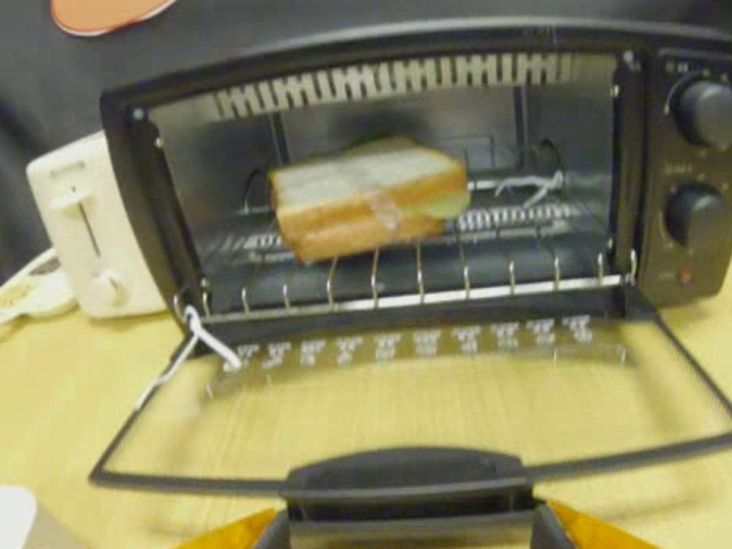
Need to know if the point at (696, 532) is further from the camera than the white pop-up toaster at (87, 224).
No.

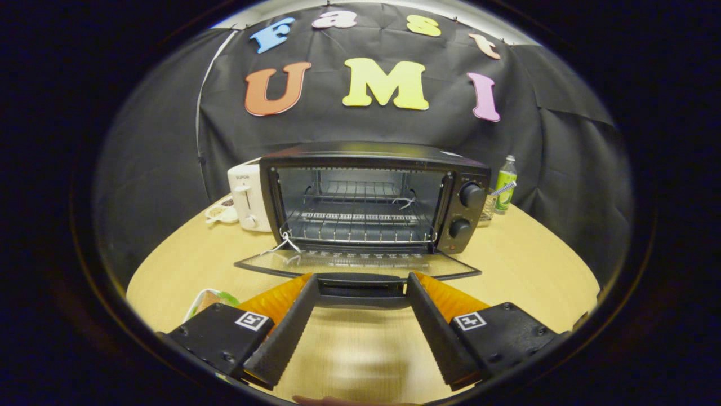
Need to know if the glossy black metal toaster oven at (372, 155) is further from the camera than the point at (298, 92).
No.

